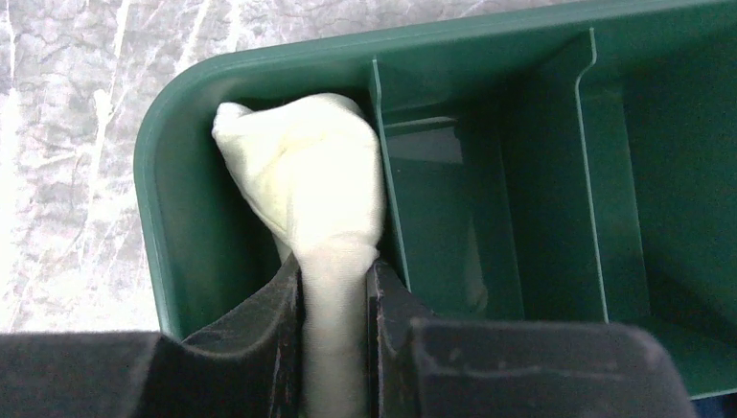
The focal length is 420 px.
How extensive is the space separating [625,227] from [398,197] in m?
0.11

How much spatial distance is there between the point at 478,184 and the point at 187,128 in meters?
0.12

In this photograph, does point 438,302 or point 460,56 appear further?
point 438,302

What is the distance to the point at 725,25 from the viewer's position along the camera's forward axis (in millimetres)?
127

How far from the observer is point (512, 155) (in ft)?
0.59

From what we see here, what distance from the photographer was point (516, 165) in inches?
6.97

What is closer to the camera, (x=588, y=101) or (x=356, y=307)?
(x=356, y=307)

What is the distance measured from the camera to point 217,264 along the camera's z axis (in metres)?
0.13

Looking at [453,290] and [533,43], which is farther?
[453,290]

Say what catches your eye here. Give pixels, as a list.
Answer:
- green bin (164,268)

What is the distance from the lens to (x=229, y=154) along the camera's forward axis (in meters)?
0.12

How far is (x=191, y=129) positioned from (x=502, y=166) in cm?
13.3

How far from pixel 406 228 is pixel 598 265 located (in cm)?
7.9

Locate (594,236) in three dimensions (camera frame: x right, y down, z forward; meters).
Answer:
(0.073, 0.009, 0.134)

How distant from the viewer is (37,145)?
181mm

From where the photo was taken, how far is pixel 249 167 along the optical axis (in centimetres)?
12.4

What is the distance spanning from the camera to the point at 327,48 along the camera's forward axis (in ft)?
0.34

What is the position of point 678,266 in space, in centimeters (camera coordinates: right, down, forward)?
(13.0, 2.4, 17.5)
